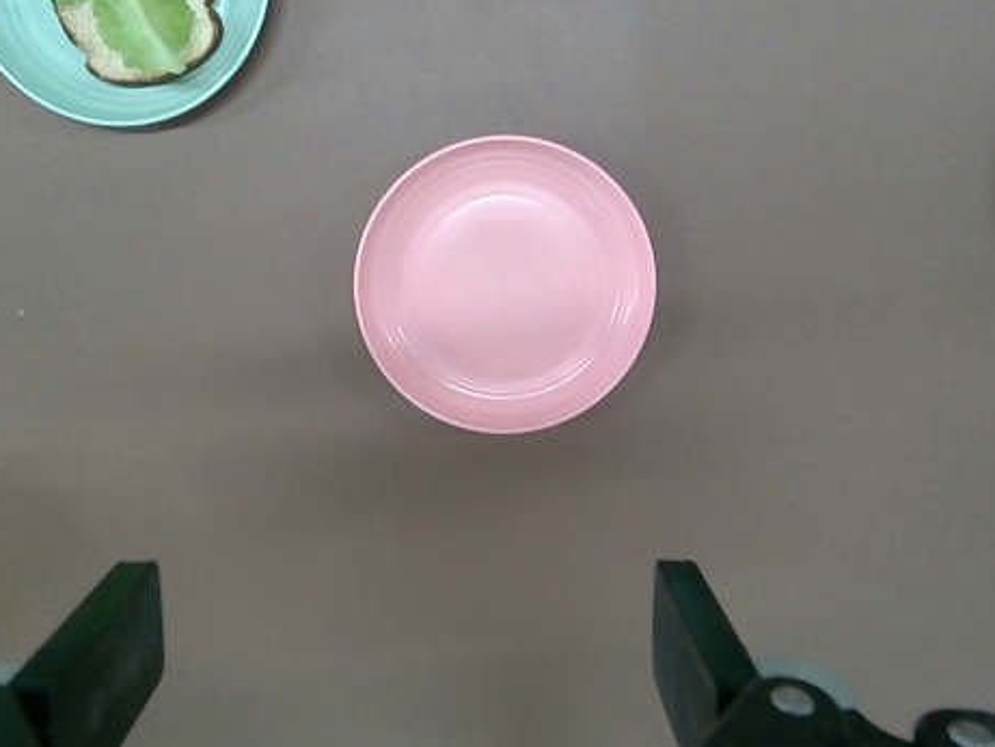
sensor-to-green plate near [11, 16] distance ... 21.2 inches
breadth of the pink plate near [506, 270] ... 7.8 inches
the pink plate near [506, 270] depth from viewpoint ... 22.5 inches
